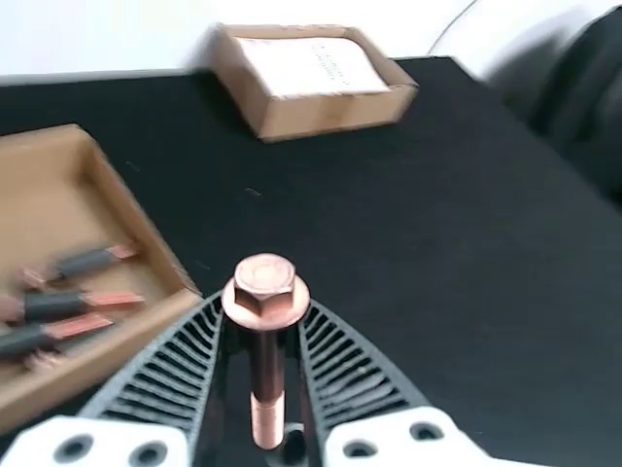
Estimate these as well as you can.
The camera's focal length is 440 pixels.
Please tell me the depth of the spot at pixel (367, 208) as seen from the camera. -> The spot at pixel (367, 208) sits about 16.3 inches away.
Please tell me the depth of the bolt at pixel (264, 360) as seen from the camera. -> The bolt at pixel (264, 360) sits about 4.7 inches away.
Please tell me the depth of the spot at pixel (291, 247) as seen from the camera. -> The spot at pixel (291, 247) sits about 14.1 inches away.
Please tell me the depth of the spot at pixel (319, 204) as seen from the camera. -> The spot at pixel (319, 204) sits about 15.6 inches away.
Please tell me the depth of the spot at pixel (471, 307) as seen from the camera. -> The spot at pixel (471, 307) sits about 15.1 inches away.
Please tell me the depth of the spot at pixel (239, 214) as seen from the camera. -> The spot at pixel (239, 214) sits about 14.1 inches away.
